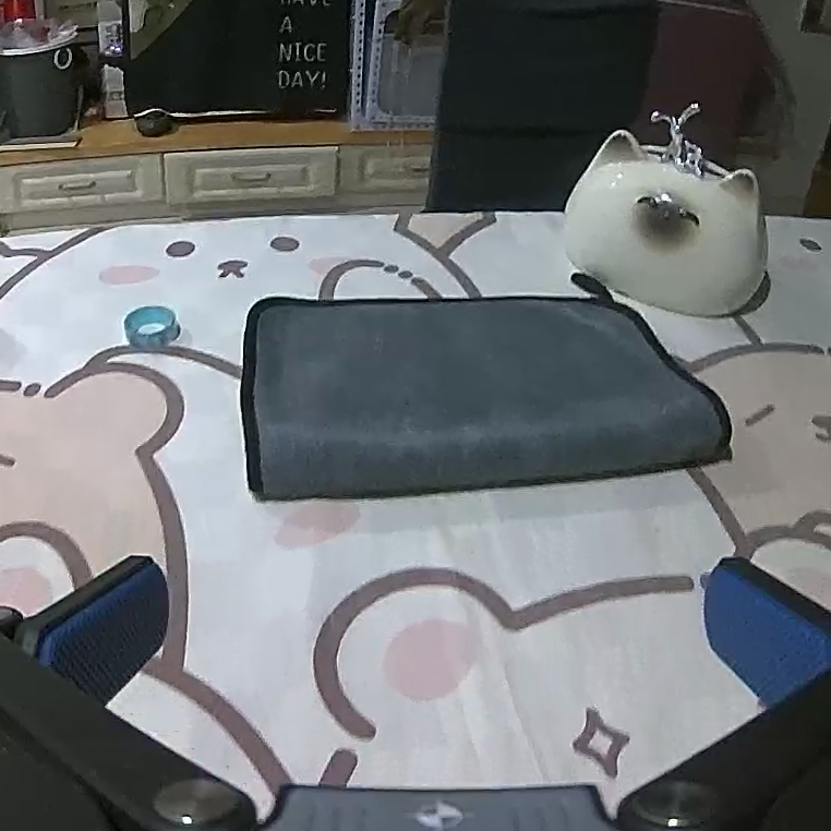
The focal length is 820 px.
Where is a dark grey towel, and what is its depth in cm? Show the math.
Pixel: (374, 394)
Endpoints: (241, 398), (717, 398)
Apparent span = 717 - 241 = 476 px
Physical span: about 30.1 cm
Distance = focal length * physical span / apparent span = 820 * 30.1 / 476 = 51.9 cm
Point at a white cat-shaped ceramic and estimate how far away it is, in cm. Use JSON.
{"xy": [671, 231], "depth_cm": 61.5}
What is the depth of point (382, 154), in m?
2.213
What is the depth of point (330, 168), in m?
2.202
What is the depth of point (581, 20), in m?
1.253
